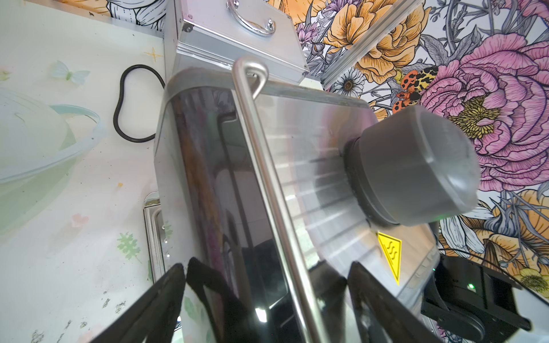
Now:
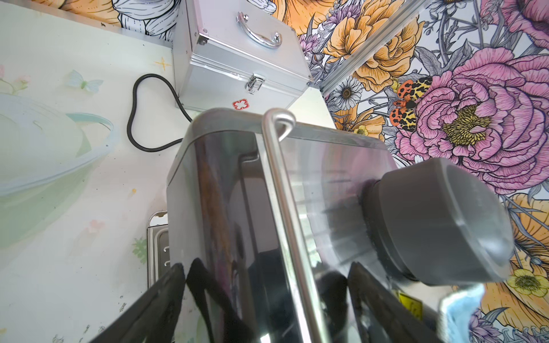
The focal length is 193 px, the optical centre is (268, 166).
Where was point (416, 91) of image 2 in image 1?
[420, 82]
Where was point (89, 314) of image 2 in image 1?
[71, 310]
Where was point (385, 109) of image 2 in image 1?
[388, 101]
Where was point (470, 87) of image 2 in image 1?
[478, 77]
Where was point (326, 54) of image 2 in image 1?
[326, 44]
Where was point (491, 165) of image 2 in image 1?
[499, 159]
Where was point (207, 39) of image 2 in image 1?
[192, 26]
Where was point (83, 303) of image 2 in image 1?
[64, 299]
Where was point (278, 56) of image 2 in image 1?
[272, 44]
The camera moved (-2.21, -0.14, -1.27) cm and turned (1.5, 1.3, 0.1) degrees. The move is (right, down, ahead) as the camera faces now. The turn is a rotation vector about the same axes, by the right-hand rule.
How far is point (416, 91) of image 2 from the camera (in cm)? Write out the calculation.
Same point in image 1: (420, 82)
Lens distortion: small
Corrected for the turn = (420, 82) rotated by (-1.5, -1.3, -0.1) degrees = (411, 89)
Parallax in x = 411 - 416 = -5 px, too small to triangulate
Depth by eye: about 59.8 cm
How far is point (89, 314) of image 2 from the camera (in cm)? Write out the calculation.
Same point in image 1: (71, 310)
Lens distortion: small, but non-square pixels can throw off triangulation
Depth by eye: about 22.3 cm
